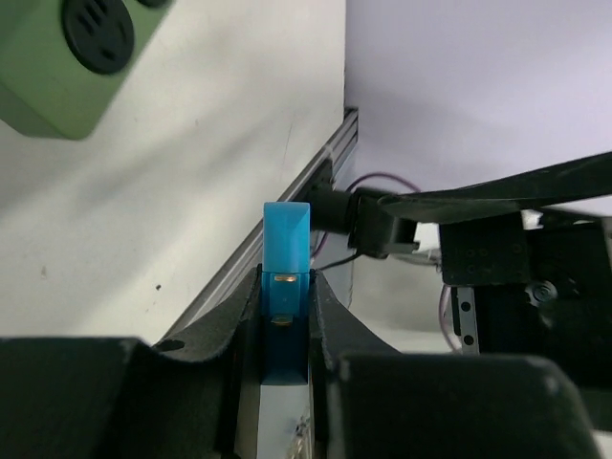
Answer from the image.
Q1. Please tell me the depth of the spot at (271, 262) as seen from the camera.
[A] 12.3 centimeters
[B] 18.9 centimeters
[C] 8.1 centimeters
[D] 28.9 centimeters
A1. A

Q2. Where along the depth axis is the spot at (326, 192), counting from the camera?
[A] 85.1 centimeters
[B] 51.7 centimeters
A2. B

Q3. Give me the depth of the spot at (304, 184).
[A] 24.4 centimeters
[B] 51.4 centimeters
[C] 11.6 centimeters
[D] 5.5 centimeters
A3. B

